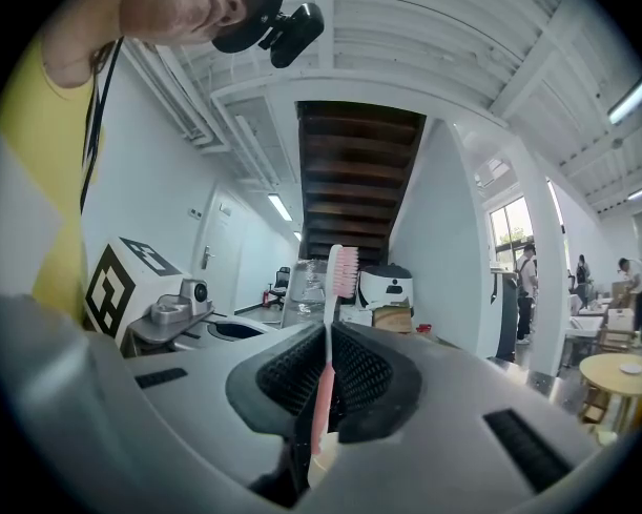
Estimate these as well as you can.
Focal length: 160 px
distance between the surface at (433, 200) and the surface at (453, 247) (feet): 1.9
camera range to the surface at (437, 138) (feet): 3.6
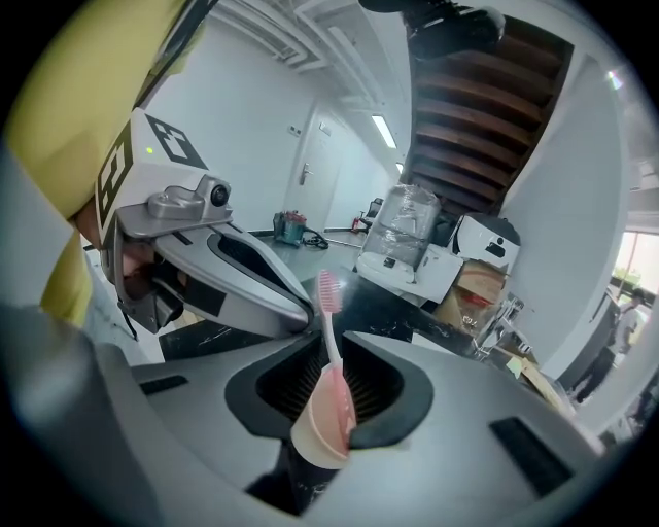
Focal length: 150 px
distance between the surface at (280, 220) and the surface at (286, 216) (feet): 0.4
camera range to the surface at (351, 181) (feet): 10.8
